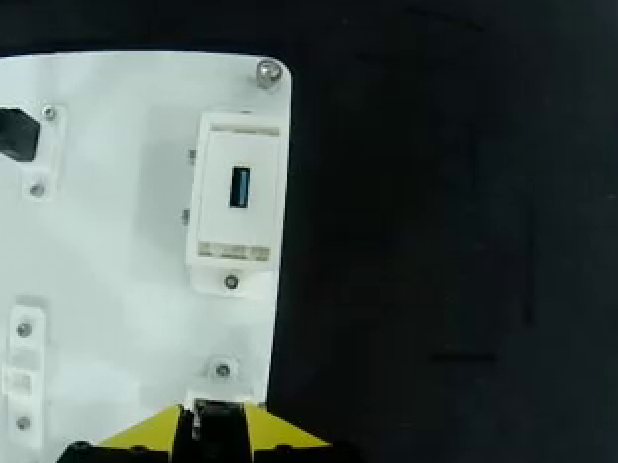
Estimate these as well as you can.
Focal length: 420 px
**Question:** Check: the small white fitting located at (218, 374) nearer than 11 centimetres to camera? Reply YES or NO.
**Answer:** NO.

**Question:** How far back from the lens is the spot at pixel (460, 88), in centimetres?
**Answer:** 17.9 centimetres.

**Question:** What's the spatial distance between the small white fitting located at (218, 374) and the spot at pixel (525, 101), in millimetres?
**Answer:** 188 millimetres.

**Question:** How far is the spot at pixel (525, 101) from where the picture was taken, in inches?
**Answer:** 7.2 inches.

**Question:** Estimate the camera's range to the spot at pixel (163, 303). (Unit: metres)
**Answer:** 0.140 metres.

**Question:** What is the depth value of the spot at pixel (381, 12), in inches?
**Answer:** 6.9 inches.

